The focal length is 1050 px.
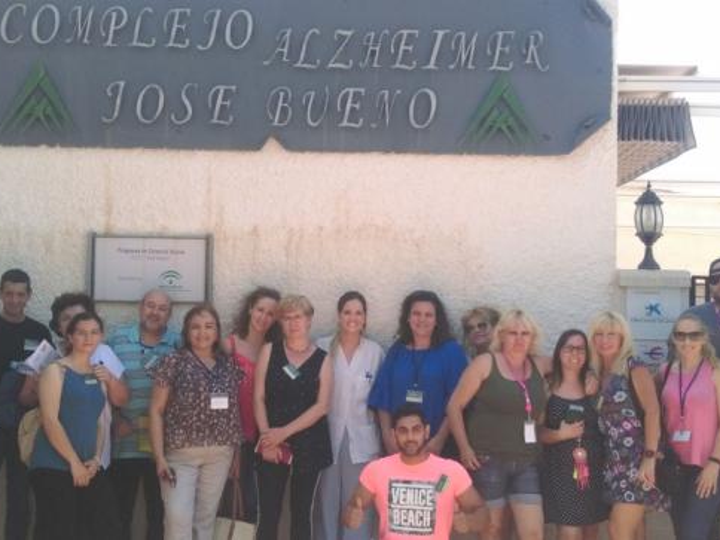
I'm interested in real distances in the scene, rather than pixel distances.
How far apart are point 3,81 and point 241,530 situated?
10.6ft

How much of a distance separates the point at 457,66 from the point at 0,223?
10.2ft

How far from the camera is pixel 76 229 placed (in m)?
6.71

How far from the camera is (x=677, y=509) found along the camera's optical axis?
226 inches

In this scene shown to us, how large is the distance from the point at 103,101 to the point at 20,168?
0.69 m

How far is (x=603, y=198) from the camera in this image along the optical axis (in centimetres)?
677

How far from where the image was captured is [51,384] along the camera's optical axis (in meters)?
5.25

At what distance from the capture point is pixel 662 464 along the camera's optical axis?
18.7ft

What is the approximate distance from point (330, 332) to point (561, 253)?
1.56 m

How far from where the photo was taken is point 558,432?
222 inches

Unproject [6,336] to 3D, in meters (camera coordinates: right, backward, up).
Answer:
(-2.03, -6.02, -0.38)

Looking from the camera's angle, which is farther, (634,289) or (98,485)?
(634,289)

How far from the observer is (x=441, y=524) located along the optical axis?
16.7 ft

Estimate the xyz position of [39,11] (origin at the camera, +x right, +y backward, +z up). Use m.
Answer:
(-2.05, -6.70, 1.66)

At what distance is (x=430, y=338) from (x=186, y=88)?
2.27m

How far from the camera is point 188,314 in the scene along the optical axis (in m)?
5.82

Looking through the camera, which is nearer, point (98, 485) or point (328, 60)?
point (98, 485)

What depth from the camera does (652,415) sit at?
18.3 ft

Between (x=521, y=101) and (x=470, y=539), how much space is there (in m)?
2.78

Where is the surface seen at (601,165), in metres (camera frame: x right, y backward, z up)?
(1.55, -6.78, 0.67)

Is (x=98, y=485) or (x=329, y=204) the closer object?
(x=98, y=485)
